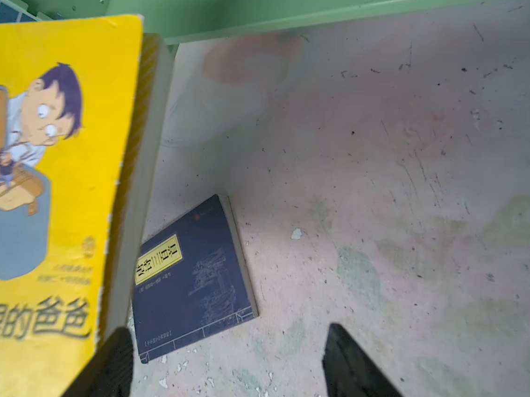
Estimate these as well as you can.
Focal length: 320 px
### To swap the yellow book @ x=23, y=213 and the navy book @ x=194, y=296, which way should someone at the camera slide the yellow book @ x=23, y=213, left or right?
Right

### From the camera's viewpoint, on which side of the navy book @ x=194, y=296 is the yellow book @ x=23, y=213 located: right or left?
Left

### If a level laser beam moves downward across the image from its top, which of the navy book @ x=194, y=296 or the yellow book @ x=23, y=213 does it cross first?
The yellow book

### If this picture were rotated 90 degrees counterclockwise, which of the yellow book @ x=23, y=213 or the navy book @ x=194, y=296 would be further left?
The yellow book

